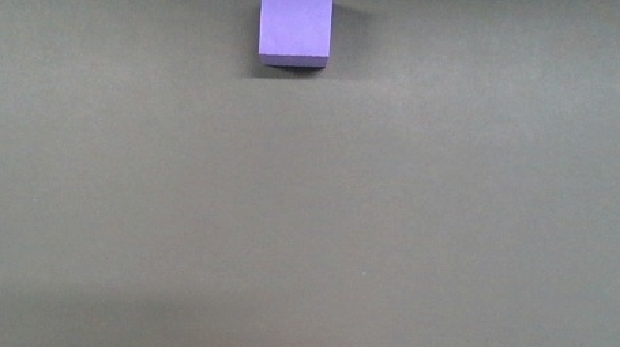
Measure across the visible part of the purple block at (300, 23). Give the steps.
Real size ≈ 5.9 cm
Edge pixels: (261, 22), (330, 25)
Size in pixels = √((330 − 261)² + (25 − 22)²) = 69 px
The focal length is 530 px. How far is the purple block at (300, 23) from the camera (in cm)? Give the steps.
Distance = focal length × real size ÷ size in pixels = 530 × 5.9 ÷ 69 = 45.3 cm
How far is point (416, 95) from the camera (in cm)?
50.8
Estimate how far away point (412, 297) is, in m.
0.546
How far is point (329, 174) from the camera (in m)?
0.529
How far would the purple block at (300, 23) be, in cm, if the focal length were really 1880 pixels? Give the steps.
Distance = focal length × real size ÷ size in pixels = 1880 × 5.9 ÷ 69 = 160.8 cm
